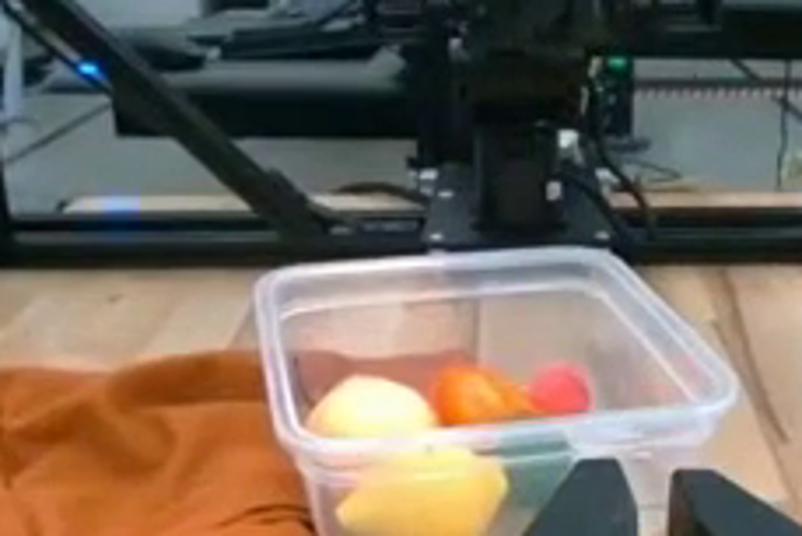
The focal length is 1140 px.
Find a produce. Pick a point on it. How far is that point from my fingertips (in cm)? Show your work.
Where the fingertips would meet: at (625, 516), depth: about 10.9 cm
Produce: at (372, 401), depth: about 43.8 cm
Forward = object depth - fingertip depth = 43.8 - 10.9 = 32.9 cm
Right of the fingertips: about -6.5 cm
Down from the fingertips: about 1.2 cm
Total distance = sqrt(forward^2 + right^2 + down^2) = sqrt(32.9^2 + (-6.5)^2 + 1.2^2) = 33.6 cm
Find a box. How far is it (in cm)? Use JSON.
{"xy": [506, 310], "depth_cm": 53.9}
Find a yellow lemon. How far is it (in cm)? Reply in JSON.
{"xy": [422, 506], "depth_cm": 39.2}
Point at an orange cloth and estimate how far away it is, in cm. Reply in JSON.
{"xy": [40, 506], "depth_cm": 43.4}
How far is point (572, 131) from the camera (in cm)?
74.3
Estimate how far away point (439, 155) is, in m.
1.03
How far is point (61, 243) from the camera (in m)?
0.75
